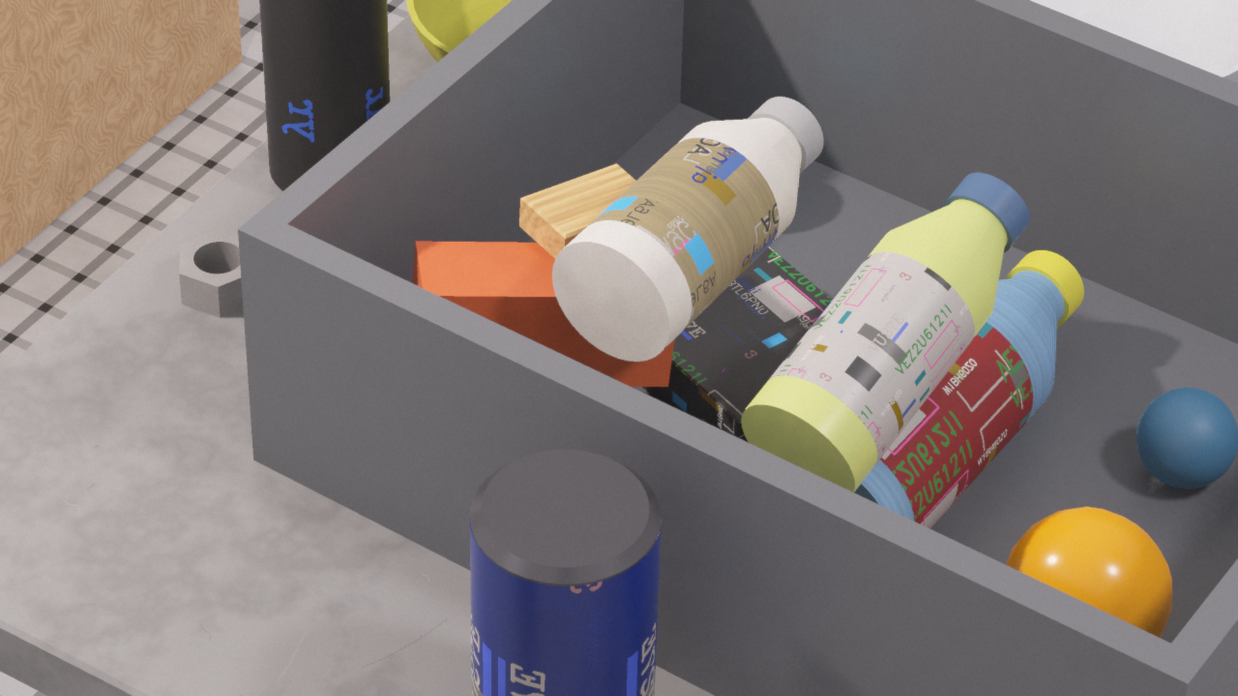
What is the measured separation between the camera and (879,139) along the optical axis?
5.064 ft

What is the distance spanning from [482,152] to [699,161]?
12.8 centimetres

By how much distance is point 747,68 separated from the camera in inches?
61.65

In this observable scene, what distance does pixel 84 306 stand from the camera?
1.498 m

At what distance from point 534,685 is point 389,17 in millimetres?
2007

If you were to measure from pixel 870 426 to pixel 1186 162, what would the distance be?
22.9 cm

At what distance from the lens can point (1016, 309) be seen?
4.635 ft

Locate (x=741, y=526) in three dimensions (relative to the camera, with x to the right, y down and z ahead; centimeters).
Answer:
(4.3, 6.3, 127.8)

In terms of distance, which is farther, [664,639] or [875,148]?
[875,148]

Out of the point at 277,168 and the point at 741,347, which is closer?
the point at 741,347

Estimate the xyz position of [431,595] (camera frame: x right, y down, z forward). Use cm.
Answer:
(-7.2, 9.5, 137.8)

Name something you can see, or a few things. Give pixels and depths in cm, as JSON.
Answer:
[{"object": "bottle", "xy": [889, 336], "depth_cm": 130.9}, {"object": "ball", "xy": [1187, 438], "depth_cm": 139.9}]

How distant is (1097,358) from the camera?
1.482 m

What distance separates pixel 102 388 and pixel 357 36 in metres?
0.179

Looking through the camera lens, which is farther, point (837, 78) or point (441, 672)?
point (837, 78)

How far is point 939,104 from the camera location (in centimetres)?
151.2

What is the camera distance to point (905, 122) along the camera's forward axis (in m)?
1.529

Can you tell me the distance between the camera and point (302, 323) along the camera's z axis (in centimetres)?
136.2
